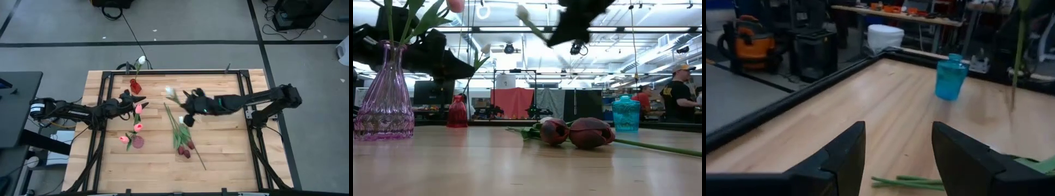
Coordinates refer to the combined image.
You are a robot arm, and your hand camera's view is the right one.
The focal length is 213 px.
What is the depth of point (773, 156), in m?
0.289
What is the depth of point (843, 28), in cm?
342.9
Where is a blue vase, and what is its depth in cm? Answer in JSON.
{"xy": [950, 76], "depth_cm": 46.3}
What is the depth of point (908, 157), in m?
0.311
